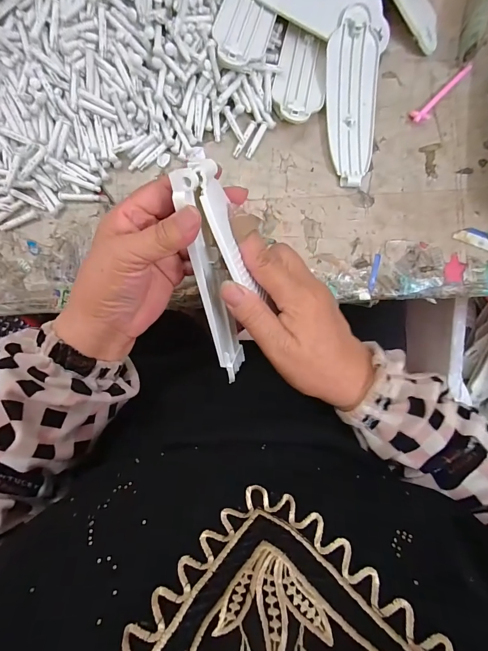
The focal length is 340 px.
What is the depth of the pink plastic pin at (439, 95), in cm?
34.1
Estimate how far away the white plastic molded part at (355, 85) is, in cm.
32.9
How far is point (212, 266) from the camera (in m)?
0.238
